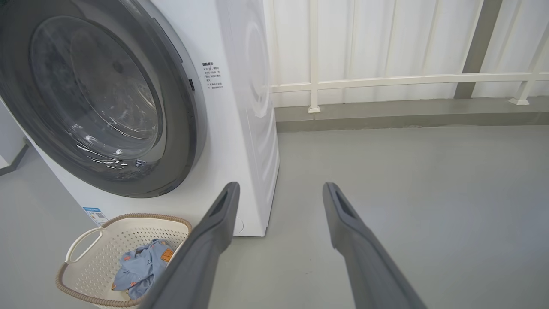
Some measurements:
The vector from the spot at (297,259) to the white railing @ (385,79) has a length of 1006 mm.
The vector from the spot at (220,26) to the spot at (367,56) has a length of 1029 mm.
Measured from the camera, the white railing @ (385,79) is 1100 mm away.
